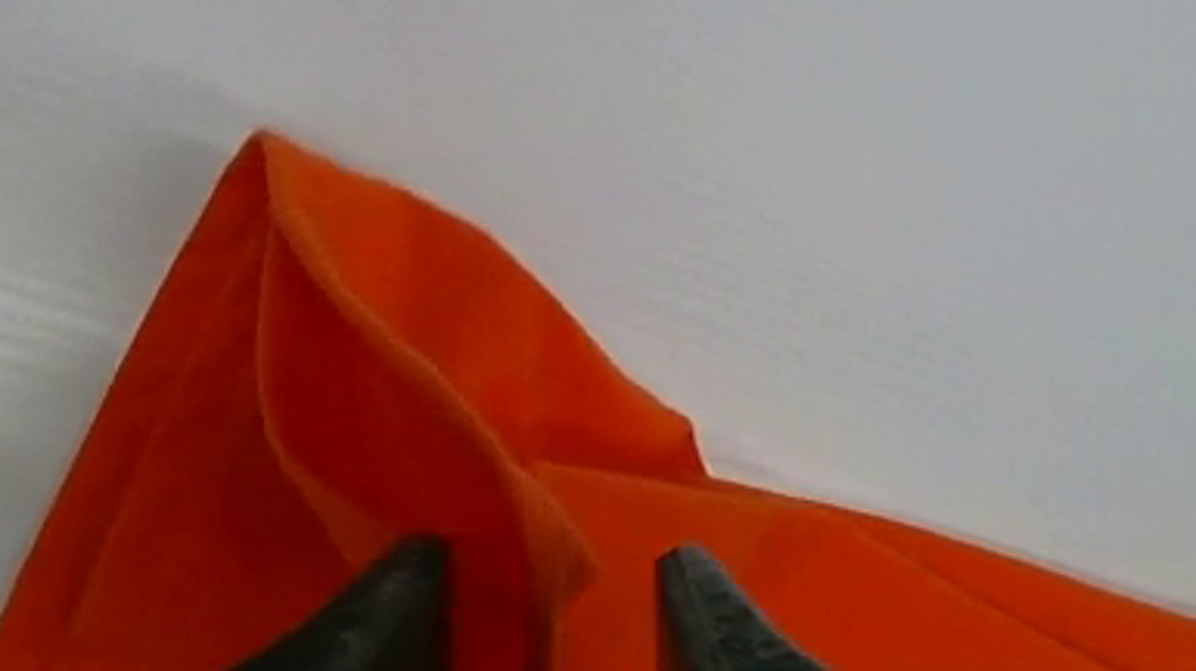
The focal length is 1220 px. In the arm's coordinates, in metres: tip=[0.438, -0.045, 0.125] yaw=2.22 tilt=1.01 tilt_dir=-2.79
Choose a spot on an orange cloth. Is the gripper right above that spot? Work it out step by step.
Orange cloth: at (349, 377)
Where the gripper would land: (334, 533)
Error right in the image ≈ -0.005 m
Error up in the image ≈ 0.029 m
Image right, in the arm's axes = (cos(yaw), sin(yaw)) = (cos(2.22), sin(2.22)) = (-0.605, 0.797)
Image up, in the arm's axes = (-sin(yaw), cos(yaw)) = (-0.797, -0.605)
Move = error right × image right + error up × image up = -0.005 × (-0.605, 0.797) + 0.029 × (-0.797, -0.605) = (-0.020, -0.022) m
Goal = tip + move = (0.438, -0.045) + (-0.020, -0.022) = (0.418, -0.067) m
Length of the move = √((-0.020)² + (-0.022)²) = 0.030 m
Lined up (within 0.02 m)? 0.030 ≥ 0.02, so no
